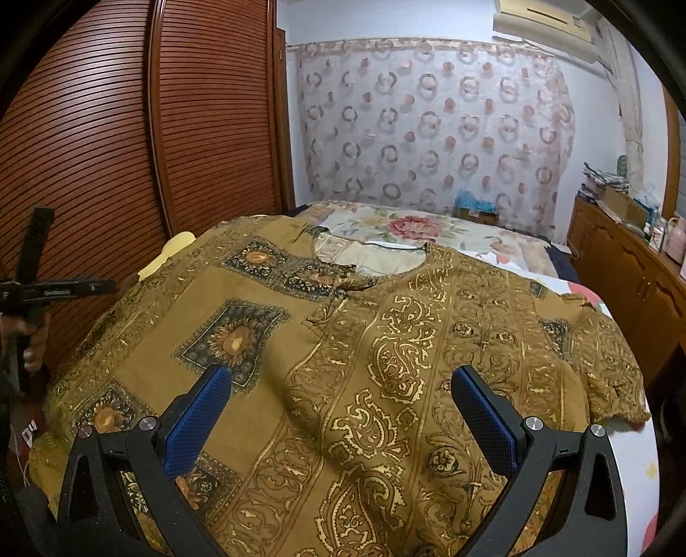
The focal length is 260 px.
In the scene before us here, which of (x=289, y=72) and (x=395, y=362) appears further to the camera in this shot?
(x=289, y=72)

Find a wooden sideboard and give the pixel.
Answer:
[635, 266]

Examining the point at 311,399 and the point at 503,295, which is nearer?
the point at 311,399

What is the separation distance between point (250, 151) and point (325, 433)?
1.242 metres

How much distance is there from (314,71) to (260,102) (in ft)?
3.531

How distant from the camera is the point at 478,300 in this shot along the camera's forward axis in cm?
30.8

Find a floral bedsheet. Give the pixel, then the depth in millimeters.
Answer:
(412,227), 1198 millimeters

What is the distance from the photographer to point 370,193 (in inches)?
81.18

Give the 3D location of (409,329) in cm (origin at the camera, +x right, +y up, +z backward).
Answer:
(6.9, -3.9, -27.1)

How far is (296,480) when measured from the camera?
0.495 ft

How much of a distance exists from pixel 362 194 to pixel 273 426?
6.943 ft

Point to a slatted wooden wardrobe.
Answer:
(129, 150)

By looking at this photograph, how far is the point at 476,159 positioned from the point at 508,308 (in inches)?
70.46

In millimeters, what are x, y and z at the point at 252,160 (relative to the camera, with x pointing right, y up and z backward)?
(-430, 623, -1102)

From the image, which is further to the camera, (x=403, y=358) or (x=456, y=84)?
(x=456, y=84)

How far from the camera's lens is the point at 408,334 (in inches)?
10.40

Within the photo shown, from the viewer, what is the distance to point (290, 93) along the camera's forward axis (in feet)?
5.585

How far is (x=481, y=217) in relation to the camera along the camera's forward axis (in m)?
1.578

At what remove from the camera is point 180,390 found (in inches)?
8.24

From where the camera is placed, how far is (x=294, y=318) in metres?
0.284
